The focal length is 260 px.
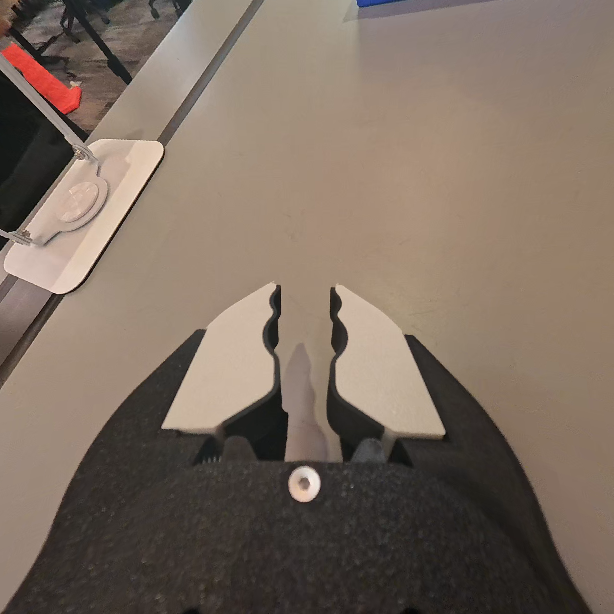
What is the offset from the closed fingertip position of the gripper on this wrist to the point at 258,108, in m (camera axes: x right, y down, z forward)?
(-0.059, -0.234, 0.172)

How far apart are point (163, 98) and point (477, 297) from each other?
1.621 feet

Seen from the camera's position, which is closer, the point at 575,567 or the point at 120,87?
the point at 575,567

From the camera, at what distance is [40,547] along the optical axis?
0.20 metres

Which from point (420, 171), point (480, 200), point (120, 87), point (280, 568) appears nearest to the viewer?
point (280, 568)

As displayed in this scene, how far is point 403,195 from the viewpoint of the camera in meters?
0.22

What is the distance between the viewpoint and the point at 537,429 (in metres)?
0.14

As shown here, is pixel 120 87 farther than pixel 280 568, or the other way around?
pixel 120 87

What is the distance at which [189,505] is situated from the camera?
0.151ft

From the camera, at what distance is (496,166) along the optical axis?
0.21 m

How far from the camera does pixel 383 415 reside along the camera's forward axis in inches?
2.60

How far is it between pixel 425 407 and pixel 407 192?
0.666 feet

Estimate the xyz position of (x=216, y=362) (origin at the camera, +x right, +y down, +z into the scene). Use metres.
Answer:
(-0.028, 0.017, 0.080)

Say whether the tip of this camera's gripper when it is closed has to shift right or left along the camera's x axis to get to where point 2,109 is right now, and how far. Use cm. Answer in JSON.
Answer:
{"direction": "left", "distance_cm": 86.6}

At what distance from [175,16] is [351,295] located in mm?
3676

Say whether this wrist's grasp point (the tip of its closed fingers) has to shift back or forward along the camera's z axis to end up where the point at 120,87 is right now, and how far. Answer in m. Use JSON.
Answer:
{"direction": "forward", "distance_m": 2.012}

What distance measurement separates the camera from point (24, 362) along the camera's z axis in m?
0.27

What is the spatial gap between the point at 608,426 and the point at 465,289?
0.10 meters

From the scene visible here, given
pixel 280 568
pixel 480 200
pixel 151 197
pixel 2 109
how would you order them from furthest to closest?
1. pixel 2 109
2. pixel 151 197
3. pixel 480 200
4. pixel 280 568

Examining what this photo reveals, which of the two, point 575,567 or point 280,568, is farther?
point 575,567

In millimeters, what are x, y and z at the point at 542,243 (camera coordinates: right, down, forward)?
(162, -44, 177)

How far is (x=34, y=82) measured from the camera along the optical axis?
2072mm

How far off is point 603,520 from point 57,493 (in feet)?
1.18

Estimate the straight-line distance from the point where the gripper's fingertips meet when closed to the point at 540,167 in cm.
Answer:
21.0

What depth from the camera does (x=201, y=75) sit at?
0.38 meters

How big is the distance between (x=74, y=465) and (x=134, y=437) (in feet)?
0.78

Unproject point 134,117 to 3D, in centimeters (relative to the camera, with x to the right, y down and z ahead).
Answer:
(-26.0, -28.5, 38.8)
